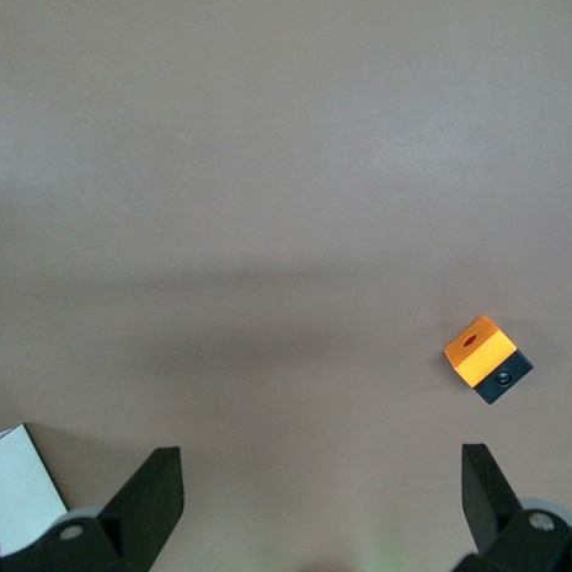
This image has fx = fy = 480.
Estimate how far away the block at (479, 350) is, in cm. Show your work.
Real size ≈ 9.1 cm
Endpoints: (462, 331), (511, 387)
Size in the image = sqrt((511 - 462)^2 + (387 - 331)^2) = 74 px
Distance = focal length * real size / size in the image = 480 * 9.1 / 74 = 59.0 cm
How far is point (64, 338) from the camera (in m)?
0.633
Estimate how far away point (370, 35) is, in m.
0.561
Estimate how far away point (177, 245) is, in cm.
61.0
